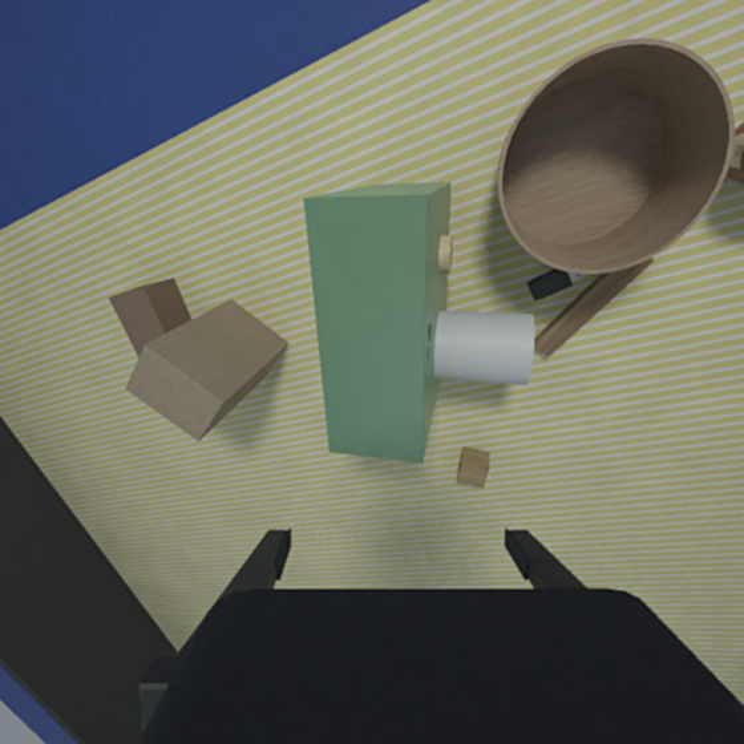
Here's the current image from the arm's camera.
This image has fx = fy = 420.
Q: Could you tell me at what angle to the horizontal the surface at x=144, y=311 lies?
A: 1 degree
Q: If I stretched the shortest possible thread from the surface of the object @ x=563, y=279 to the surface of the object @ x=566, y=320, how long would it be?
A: 0.3 inches
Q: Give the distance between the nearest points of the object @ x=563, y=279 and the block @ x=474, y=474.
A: 6.4 inches
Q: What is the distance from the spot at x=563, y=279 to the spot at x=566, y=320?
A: 1.3 inches
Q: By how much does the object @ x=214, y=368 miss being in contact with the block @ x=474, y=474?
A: 8.2 inches
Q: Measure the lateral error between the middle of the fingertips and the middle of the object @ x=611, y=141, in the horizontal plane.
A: 4.9 inches
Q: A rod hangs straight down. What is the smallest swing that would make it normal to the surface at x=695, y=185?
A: 90 degrees
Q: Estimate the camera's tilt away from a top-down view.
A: 29 degrees
